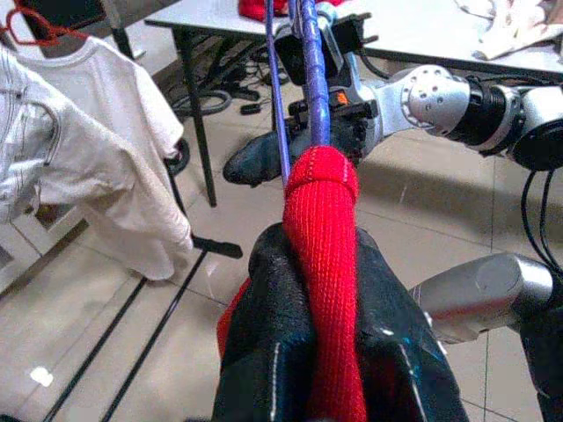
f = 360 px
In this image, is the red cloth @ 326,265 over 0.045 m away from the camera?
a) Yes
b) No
a) Yes
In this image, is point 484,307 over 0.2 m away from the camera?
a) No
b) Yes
b) Yes
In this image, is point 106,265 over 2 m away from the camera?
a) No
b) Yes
a) No
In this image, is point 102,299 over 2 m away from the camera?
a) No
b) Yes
a) No
